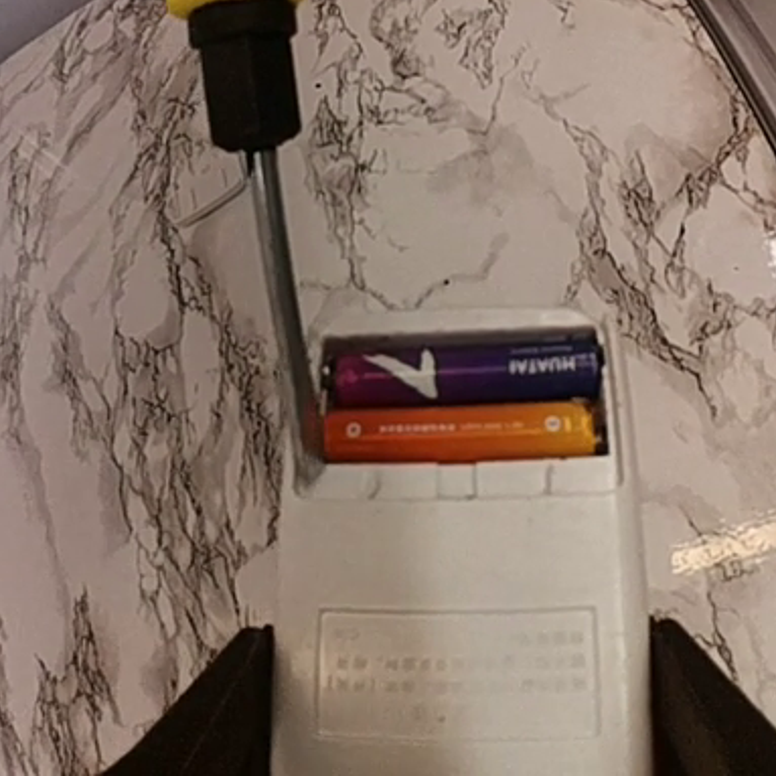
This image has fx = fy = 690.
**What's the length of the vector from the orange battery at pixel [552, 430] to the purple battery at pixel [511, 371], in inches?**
Approx. 0.5 in

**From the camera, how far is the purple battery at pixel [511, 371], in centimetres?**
Approx. 10.7 cm

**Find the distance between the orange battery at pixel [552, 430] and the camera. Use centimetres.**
Approx. 10.1 cm

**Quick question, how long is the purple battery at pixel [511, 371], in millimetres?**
Approx. 43 mm

